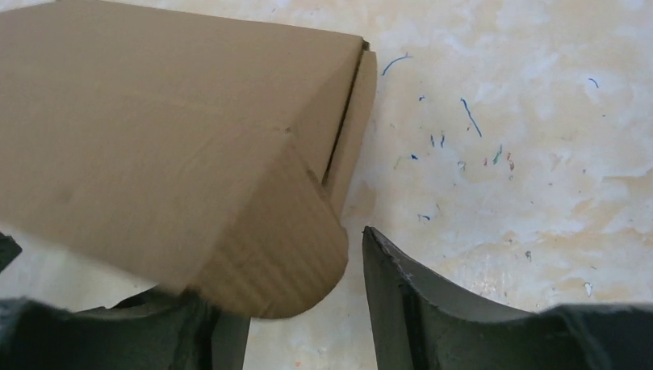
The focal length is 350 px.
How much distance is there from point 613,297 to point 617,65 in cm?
12.2

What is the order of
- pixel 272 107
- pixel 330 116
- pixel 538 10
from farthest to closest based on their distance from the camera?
pixel 538 10, pixel 330 116, pixel 272 107

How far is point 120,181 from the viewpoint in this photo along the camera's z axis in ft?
0.266

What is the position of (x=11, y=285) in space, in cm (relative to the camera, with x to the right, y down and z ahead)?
(-20.6, 6.6, 22.2)

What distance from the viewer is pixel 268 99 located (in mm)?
106

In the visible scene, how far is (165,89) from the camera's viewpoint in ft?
0.355

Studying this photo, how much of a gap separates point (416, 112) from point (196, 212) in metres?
0.156

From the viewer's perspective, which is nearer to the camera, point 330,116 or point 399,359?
point 399,359

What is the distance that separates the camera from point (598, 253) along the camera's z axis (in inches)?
6.80

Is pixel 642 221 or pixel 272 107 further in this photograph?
pixel 642 221

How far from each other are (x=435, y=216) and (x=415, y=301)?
4.72 inches

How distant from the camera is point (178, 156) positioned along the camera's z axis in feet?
0.282

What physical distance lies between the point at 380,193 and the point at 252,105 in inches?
4.34

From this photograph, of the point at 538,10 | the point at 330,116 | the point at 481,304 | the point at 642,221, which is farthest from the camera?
the point at 538,10

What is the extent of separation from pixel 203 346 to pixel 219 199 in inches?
1.23

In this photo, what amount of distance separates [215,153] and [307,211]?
30 millimetres

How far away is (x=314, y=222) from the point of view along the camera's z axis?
0.103m

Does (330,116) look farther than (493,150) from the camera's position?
No

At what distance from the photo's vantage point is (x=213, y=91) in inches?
4.23

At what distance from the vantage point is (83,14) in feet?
0.548

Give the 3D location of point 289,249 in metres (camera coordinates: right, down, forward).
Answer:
(-0.010, 0.017, 0.094)

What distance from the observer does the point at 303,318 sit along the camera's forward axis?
18.9cm

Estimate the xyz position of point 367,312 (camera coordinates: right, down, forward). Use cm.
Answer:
(2.2, 6.7, 18.5)
